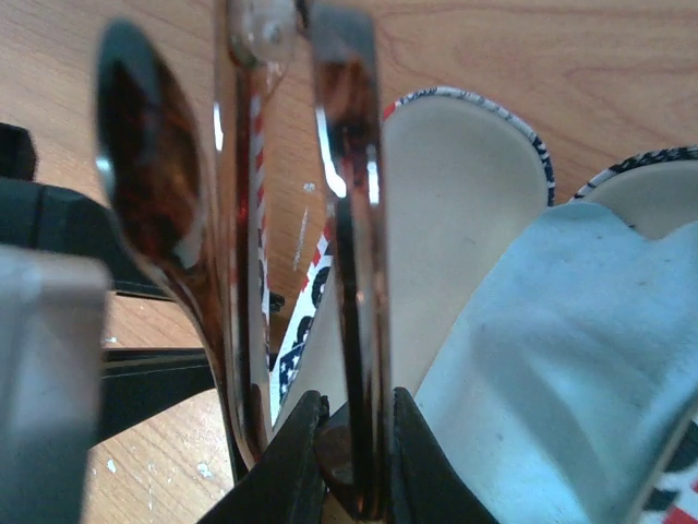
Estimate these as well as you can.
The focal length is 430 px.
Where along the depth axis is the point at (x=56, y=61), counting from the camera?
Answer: ~21.6 cm
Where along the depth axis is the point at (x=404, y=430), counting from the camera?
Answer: ~7.1 cm
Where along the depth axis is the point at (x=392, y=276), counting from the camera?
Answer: ~13.4 cm
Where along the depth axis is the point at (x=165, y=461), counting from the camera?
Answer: ~18.5 cm
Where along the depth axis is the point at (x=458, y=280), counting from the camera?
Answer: ~13.1 cm
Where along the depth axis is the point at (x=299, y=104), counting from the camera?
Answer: ~16.1 cm
